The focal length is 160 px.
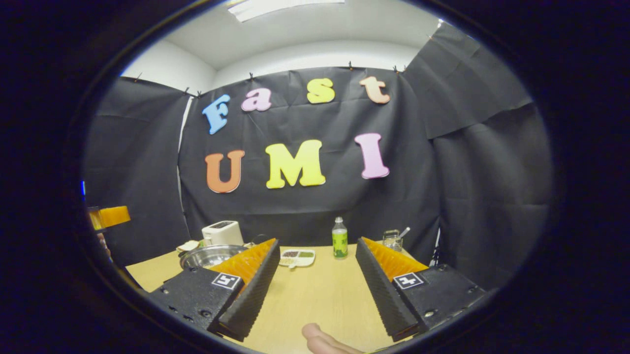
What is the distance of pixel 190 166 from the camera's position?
92.2 centimetres

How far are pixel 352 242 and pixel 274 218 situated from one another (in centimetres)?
50.2

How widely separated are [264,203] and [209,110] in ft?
3.17

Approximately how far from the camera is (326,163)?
90.1 centimetres

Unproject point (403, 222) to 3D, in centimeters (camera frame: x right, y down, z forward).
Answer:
(52.8, 28.3, 82.6)

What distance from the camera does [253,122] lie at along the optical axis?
0.95 meters

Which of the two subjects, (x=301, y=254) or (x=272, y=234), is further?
(x=272, y=234)

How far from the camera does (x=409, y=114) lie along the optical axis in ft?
2.74

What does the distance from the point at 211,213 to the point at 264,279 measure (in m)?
1.12

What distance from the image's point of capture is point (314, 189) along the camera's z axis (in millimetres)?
906

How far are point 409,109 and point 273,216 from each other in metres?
1.20

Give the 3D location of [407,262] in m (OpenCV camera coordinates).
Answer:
(0.066, 0.067, 0.086)

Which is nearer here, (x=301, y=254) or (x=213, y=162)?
(x=301, y=254)

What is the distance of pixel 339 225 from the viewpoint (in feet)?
2.01

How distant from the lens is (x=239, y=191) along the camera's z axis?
3.083 ft

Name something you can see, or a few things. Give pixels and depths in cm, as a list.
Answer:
- small divided dish [296, 257]: 62.7 cm
- bottle [338, 238]: 59.4 cm
- pot [206, 255]: 36.5 cm

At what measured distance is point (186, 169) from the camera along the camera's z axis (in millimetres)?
915

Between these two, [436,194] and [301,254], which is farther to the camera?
[436,194]
